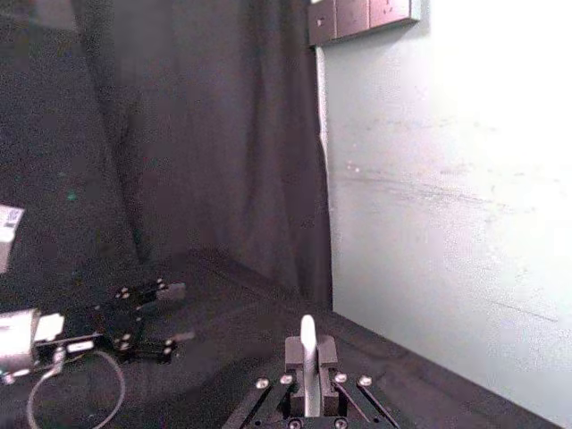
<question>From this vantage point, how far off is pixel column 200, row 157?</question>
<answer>About 850 mm from the camera.</answer>
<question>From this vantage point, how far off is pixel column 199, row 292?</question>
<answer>About 685 mm from the camera.</answer>
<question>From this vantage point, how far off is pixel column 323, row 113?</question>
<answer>About 889 mm from the camera.</answer>
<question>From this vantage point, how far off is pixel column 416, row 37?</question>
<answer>About 674 mm from the camera.</answer>
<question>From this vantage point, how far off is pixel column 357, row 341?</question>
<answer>About 497 mm from the camera.</answer>
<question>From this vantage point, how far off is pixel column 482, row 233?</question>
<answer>About 666 mm from the camera.</answer>
